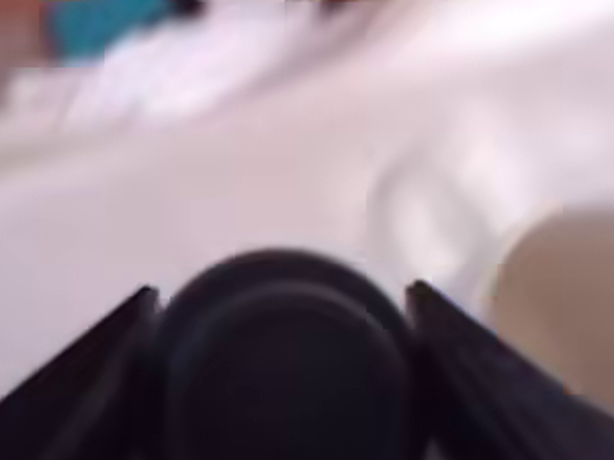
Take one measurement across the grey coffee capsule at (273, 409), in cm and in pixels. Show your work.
True span ~ 3.3 cm
Opposite edges: (139, 432), (415, 386)
Span in the image = sqrt((415 - 139)**2 + (432 - 386)**2) = 280 px
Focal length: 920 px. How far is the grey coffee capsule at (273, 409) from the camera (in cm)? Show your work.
Distance from the camera = focal length * true span / span in the image = 920 * 3.3 / 280 = 10.8 cm
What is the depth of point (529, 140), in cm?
27.5
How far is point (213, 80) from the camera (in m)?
0.255
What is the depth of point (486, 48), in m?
0.277
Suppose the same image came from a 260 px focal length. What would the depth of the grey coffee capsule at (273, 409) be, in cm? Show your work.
Distance from the camera = focal length * true span / span in the image = 260 * 3.3 / 280 = 3.1 cm
